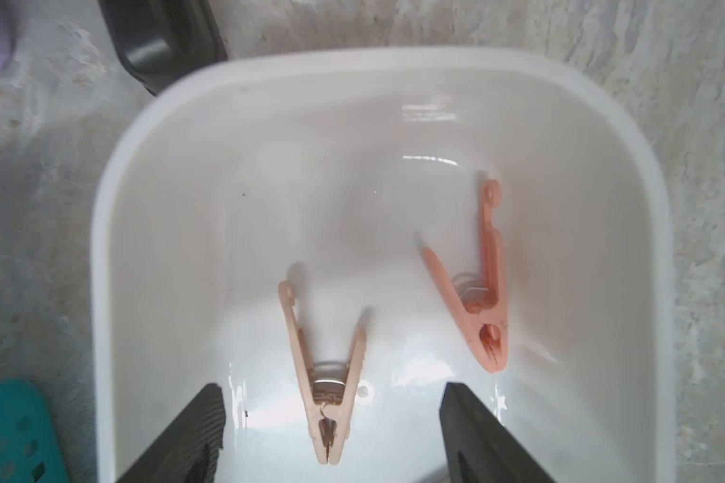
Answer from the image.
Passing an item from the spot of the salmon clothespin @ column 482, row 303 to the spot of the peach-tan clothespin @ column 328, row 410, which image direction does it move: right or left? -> left
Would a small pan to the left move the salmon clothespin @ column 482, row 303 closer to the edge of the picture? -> yes
